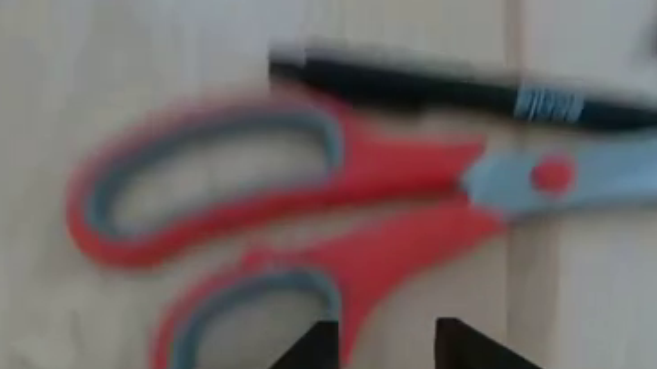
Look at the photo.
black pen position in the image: [503, 97]
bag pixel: Not in this picture.
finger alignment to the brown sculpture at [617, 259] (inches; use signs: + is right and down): Not visible.
